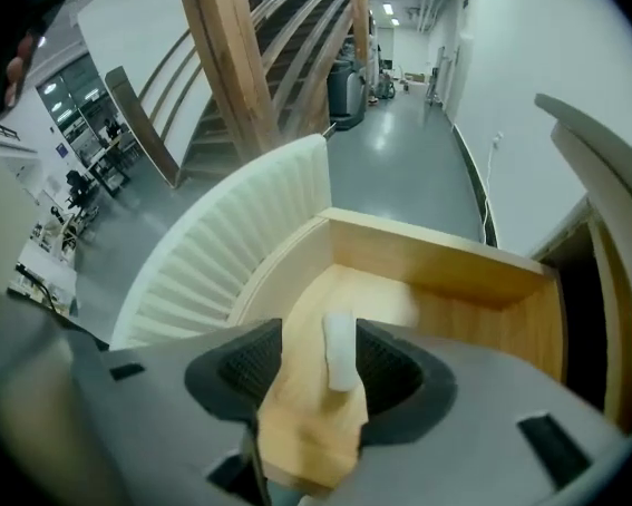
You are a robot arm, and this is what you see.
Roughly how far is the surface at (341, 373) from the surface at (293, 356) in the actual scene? 60 millimeters.
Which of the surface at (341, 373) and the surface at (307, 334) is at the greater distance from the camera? The surface at (307, 334).
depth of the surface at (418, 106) 1859 millimeters.
